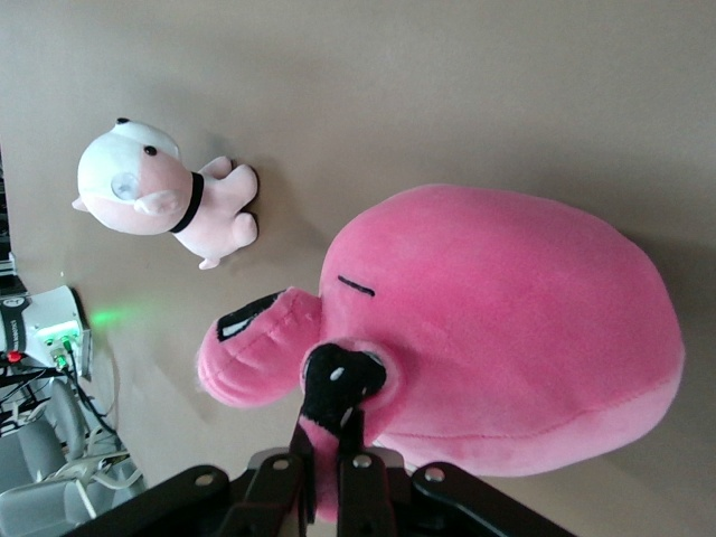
Input: How far from the camera would you say the point at column 465, row 254 is, in cm?
Output: 17.6 cm
Input: From the camera's point of view, is the point at column 393, row 290 more than 30 cm away?
Output: no
Input: For the pinched pink fabric and the point at column 623, row 223, whose distance to the camera is larger?
Output: the point at column 623, row 223
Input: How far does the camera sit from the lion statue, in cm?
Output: not in the image
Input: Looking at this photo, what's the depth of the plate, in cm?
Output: not in view
